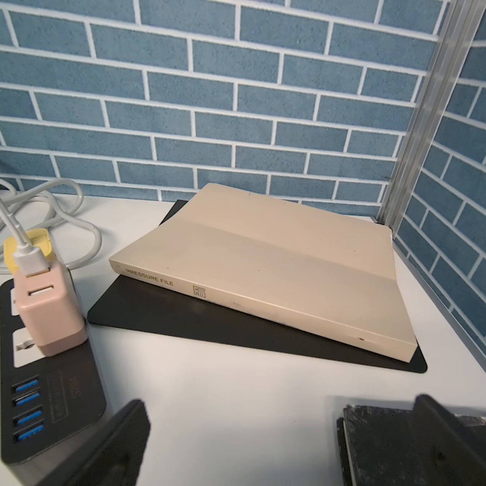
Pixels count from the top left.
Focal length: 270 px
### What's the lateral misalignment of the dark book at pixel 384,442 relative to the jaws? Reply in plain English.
Approximately 72 millimetres right.

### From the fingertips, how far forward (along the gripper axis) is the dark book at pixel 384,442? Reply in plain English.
The dark book at pixel 384,442 is 42 millimetres ahead.

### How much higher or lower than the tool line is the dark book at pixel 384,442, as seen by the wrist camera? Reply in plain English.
92 millimetres down in the wrist view.

